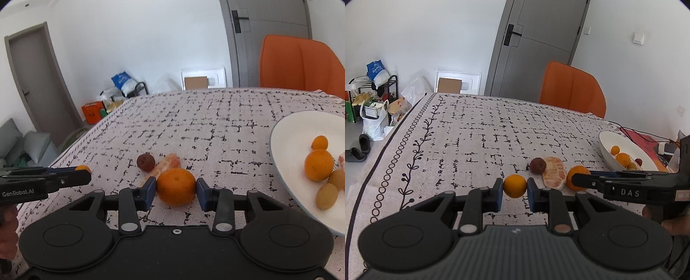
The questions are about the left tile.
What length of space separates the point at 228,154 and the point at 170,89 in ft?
4.88

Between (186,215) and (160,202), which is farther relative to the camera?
(160,202)

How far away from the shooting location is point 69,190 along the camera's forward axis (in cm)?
21.6

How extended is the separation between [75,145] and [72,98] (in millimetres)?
2502

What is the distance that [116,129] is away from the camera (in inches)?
14.05

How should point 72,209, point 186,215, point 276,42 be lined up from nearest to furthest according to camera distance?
point 72,209 < point 186,215 < point 276,42

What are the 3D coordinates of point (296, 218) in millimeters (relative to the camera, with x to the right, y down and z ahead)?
(53, 34, 51)

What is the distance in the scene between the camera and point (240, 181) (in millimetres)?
174

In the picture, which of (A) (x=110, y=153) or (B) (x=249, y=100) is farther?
(B) (x=249, y=100)

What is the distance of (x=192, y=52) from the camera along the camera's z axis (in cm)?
145.3

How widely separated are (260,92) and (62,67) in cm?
277.6

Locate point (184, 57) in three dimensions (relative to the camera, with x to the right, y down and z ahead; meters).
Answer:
(0.070, -0.881, 1.521)

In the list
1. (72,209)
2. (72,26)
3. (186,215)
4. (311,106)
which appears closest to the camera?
(72,209)

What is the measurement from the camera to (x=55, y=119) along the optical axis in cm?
200.3

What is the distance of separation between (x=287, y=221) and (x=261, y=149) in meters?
0.17

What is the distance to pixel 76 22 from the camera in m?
1.45

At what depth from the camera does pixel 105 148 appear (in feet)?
0.96

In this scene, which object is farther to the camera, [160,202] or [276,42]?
[276,42]

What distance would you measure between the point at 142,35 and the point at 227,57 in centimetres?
95.4

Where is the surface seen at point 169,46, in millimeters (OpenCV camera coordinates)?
(-81, -1007, 1485)

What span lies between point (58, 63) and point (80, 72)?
0.46 m

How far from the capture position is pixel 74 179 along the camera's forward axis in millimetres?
151

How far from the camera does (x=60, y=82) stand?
1958 millimetres
